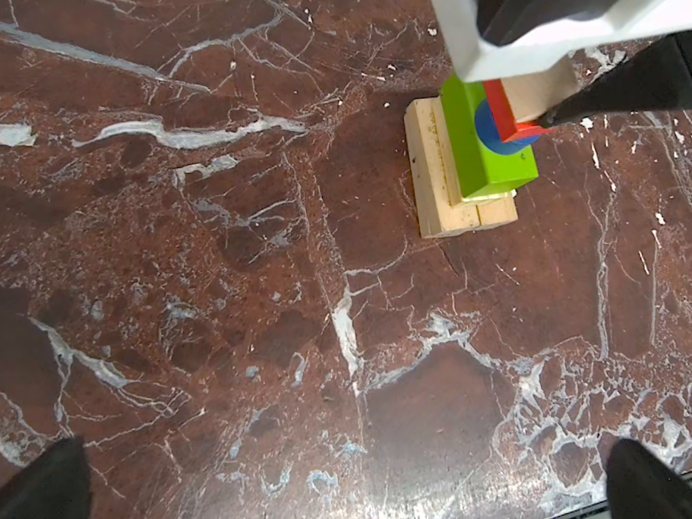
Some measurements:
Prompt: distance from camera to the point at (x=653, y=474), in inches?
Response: 3.4 in

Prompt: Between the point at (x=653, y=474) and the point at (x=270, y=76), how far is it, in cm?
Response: 27.4 cm

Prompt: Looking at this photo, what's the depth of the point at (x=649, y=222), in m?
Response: 0.359 m

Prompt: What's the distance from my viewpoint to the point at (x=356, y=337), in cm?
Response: 29.8 cm

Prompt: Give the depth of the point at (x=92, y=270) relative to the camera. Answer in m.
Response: 0.268 m

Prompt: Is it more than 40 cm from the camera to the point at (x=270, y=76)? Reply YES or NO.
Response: NO

